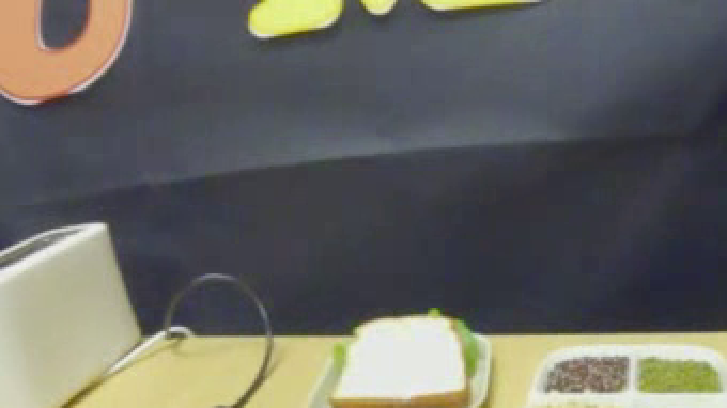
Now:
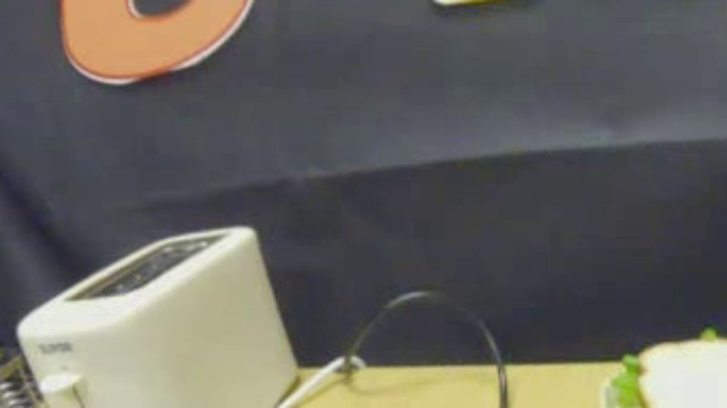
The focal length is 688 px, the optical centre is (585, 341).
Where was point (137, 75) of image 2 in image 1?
[42, 98]
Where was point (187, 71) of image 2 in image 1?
[77, 95]
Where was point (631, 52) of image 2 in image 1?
[408, 71]
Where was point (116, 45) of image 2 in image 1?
[27, 72]
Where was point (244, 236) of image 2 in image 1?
[97, 229]
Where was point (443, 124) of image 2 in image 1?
[260, 138]
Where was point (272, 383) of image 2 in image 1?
[115, 345]
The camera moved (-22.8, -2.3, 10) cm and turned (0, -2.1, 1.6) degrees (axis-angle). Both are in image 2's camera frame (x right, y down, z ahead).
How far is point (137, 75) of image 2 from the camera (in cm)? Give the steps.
Match in image 1: (42, 98)
Lens distortion: too large to triangulate
Depth ~ 57.2 cm
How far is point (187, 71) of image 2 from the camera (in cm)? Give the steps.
Match in image 1: (77, 95)
Lens distortion: too large to triangulate
Depth ~ 58.5 cm
